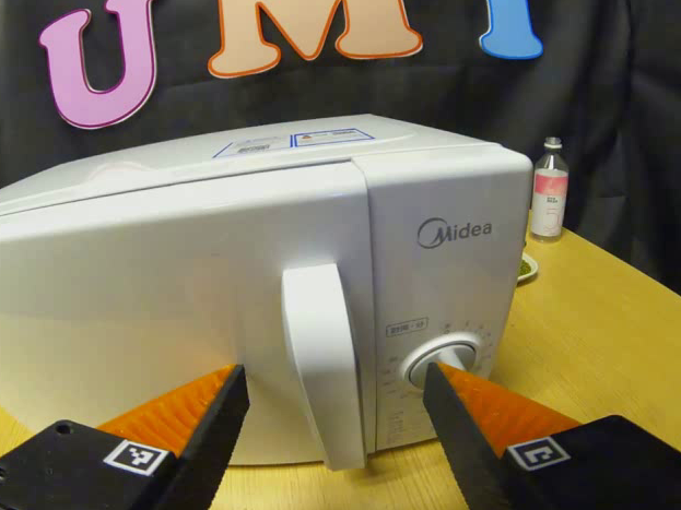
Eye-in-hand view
In terms of depth, which comes first from the camera: the spot at (177, 247) or the spot at (165, 467)?
A. the spot at (165, 467)
B. the spot at (177, 247)
Answer: A
Report the depth value at the spot at (202, 61).
A. 686mm
B. 441mm
Answer: B
How far is the spot at (202, 61) located from the spot at (594, 327)?
A. 334mm
B. 2693mm
C. 1344mm
D. 670mm
Answer: D
Tell me the distance from the camera to the spot at (227, 323).
A. 133mm
B. 17mm
C. 67mm
D. 33mm
Answer: A
I need to know which is nearer the camera, the spot at (594, 327) or the spot at (377, 366).
A. the spot at (377, 366)
B. the spot at (594, 327)
Answer: A
Please report the distance between the lens and the spot at (594, 164).
A. 917mm
B. 564mm
Answer: B
